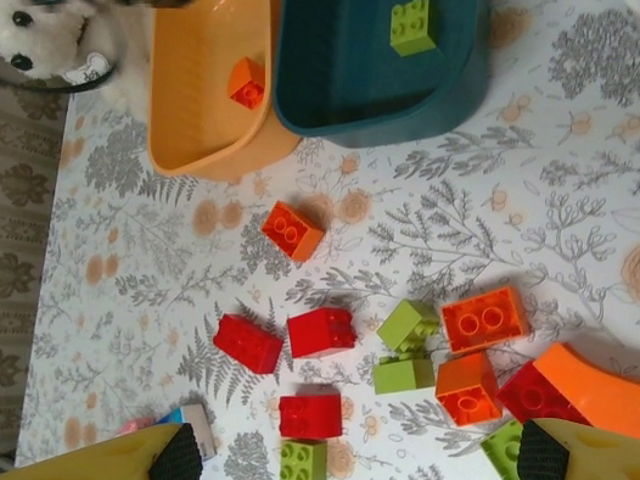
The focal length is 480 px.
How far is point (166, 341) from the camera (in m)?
0.504
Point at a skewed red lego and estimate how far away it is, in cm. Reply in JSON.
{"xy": [321, 331], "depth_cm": 35.4}
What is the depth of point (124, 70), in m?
0.522
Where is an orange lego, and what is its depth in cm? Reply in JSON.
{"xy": [619, 405], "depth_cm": 24.2}
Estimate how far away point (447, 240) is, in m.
0.343
